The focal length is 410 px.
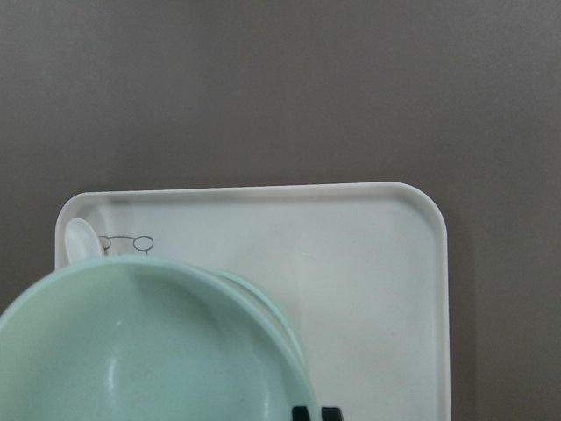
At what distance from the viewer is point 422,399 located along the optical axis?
10.20 inches

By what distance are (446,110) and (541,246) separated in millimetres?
101

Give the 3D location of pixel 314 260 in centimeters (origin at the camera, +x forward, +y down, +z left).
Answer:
(28.3, 3.6, -2.3)

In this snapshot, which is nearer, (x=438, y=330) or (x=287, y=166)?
(x=438, y=330)

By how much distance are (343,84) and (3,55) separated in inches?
12.89

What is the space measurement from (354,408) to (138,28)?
1.101 feet

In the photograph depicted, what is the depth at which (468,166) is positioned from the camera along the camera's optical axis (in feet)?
0.838

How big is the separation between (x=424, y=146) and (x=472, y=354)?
0.134 meters

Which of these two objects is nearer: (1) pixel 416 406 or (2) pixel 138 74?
(1) pixel 416 406

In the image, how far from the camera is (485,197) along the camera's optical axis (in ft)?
0.827

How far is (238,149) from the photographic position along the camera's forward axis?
30.5 cm

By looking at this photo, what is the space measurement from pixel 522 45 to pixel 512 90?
28mm

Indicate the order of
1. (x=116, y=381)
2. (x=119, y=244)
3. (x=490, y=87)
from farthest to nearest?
1. (x=119, y=244)
2. (x=490, y=87)
3. (x=116, y=381)

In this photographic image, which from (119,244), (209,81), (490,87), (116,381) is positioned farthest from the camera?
(119,244)

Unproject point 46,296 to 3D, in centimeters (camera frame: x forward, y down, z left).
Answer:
(20.9, 4.5, 12.2)

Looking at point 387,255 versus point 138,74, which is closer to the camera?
point 387,255

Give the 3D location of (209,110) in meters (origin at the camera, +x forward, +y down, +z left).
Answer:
(0.313, -0.076, 0.055)

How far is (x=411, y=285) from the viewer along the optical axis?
0.262 m

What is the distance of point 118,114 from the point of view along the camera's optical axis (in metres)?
0.339

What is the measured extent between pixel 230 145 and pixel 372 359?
0.596 ft

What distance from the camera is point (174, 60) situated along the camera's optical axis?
32.4 cm

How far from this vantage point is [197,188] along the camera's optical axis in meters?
0.314

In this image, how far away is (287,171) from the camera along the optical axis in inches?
11.51
